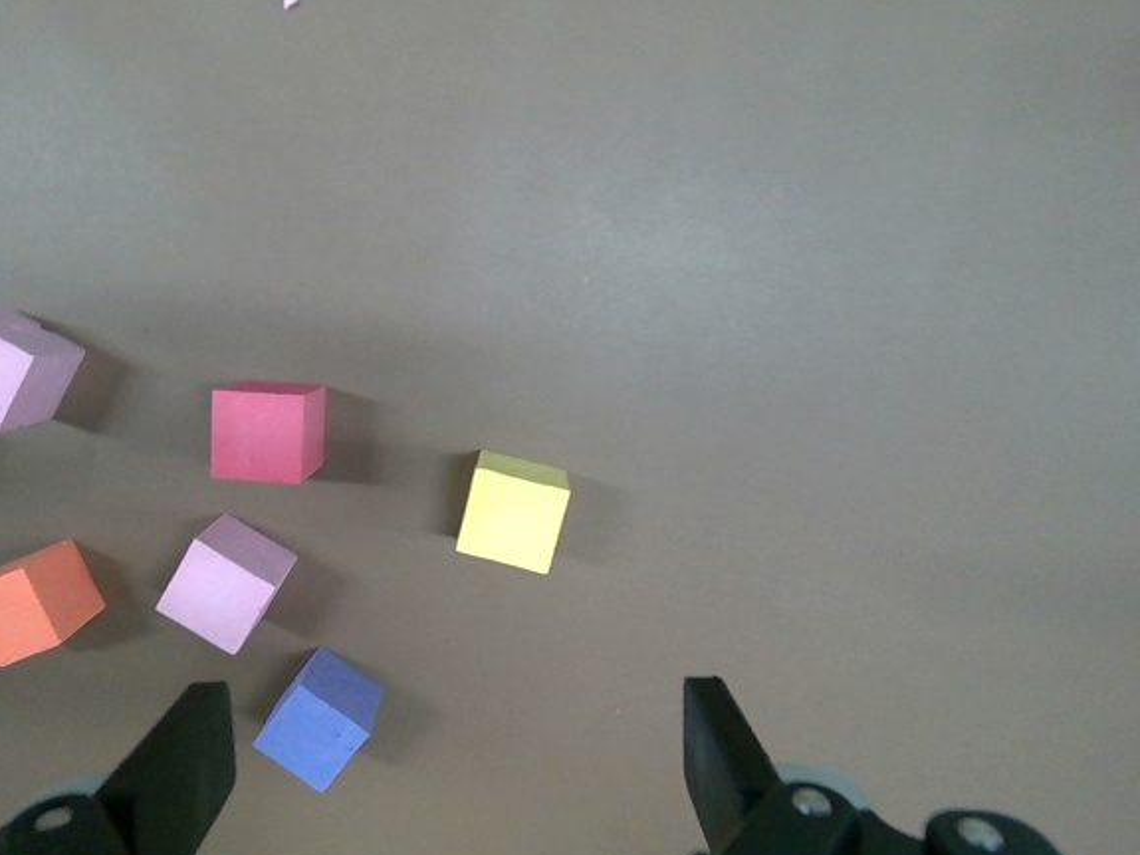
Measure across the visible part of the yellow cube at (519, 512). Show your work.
Real size ≈ 6.2 cm
Edge pixels: (468, 499), (560, 524)
Apparent size = √((560 − 468)² + (524 − 499)²) = 95 px
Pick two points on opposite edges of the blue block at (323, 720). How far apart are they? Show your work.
Real size ≈ 6.3 cm
Edge pixels: (286, 694), (360, 747)
Apparent size = √((360 − 286)² + (747 − 694)²) = 91 px
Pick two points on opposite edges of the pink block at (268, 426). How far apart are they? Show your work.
Real size ≈ 6.4 cm
Edge pixels: (266, 480), (270, 383)
Apparent size = √((270 − 266)² + (480 − 383)²) = 97 px
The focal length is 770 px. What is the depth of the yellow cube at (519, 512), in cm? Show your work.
Distance from the camera = focal length × real size / apparent size = 770 × 6.2 / 95 = 50.3 cm
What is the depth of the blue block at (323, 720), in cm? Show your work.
Distance from the camera = focal length × real size / apparent size = 770 × 6.3 / 91 = 53.3 cm
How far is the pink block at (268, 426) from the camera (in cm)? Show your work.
Distance from the camera = focal length × real size / apparent size = 770 × 6.4 / 97 = 50.8 cm
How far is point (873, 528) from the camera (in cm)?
56.0
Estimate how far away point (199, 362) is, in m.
0.550
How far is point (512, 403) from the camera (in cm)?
55.1
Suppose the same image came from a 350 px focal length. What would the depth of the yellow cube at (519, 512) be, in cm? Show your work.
Distance from the camera = focal length × real size / apparent size = 350 × 6.2 / 95 = 22.8 cm
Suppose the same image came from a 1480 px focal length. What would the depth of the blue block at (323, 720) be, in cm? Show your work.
Distance from the camera = focal length × real size / apparent size = 1480 × 6.3 / 91 = 102.5 cm
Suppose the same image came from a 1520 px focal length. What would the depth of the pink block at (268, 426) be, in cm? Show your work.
Distance from the camera = focal length × real size / apparent size = 1520 × 6.4 / 97 = 100.3 cm
